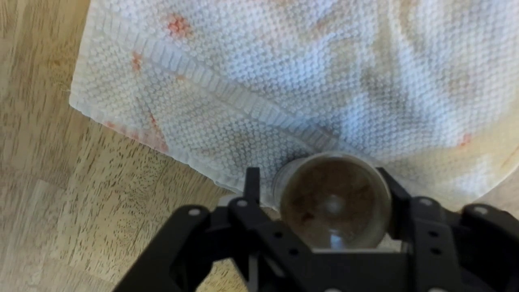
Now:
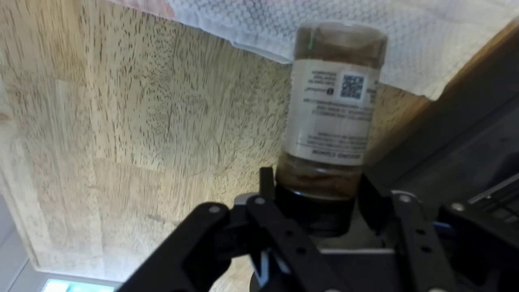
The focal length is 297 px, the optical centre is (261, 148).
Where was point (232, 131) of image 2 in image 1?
hidden
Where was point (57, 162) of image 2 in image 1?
[5, 254]
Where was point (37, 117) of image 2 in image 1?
[4, 208]
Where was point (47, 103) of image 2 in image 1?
[20, 197]
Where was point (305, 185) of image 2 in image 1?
moved
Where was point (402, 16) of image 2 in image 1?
hidden
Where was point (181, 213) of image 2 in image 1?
out of view
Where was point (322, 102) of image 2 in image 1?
hidden
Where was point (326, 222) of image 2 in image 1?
moved
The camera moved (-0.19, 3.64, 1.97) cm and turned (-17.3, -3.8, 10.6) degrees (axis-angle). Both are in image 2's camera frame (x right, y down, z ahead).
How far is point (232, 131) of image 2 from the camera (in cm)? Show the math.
Match in image 1: hidden, so can't triangulate
Depth by eye ≈ 27.4 cm
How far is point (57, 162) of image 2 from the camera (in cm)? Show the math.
Match in image 1: (5, 254)
Lens distortion: small
Corrected for the turn = (5, 254) rotated by (17.3, 3.8, -10.6) degrees = (67, 195)
Shift in y = 195 − 162 = 33 px
Pixels from centre = 195 − 148 = 47 px
Depth = (focal length × move down − pixels from centre × move ahead) ÷ shift = (297 × 3.64 − 47 × 1.97) ÷ 33 = (1081.08 − 92.59) ÷ 33 = 988.49 ÷ 33 = 30.0 cm
